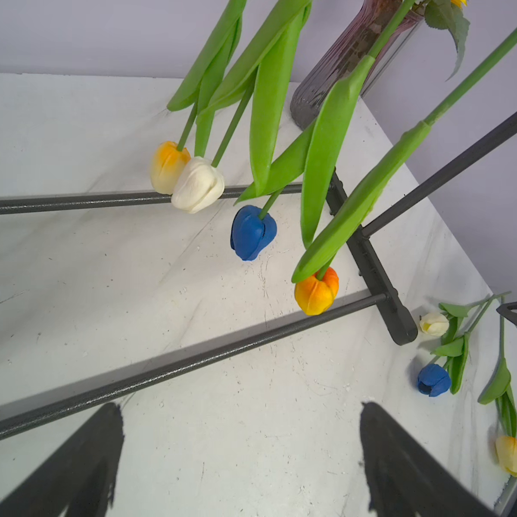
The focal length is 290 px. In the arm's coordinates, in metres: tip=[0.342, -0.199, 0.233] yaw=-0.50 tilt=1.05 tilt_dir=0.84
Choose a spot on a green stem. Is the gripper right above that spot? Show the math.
Green stem: pixel (249, 90)
Going straight down, the gripper lands at: (158, 431)
Offset right in the image ≈ 0.005 m
Offset up in the image ≈ 0.178 m
Image right, in the arm's axes = (cos(yaw), sin(yaw)) = (cos(-0.50), sin(-0.50)) = (0.878, -0.479)
Image up, in the arm's axes = (-sin(yaw), cos(yaw)) = (0.479, 0.878)
Move = offset right × image right + offset up × image up = 0.005 × (0.878, -0.479) + 0.178 × (0.479, 0.878) = (0.090, 0.154) m
Target = tip + move = (0.342, -0.199) + (0.090, 0.154) = (0.432, -0.045) m
Length of the move = √(0.090² + 0.154²) = 0.178 m
Lined up (within 0.02 m)? 0.178 ≥ 0.02, so no
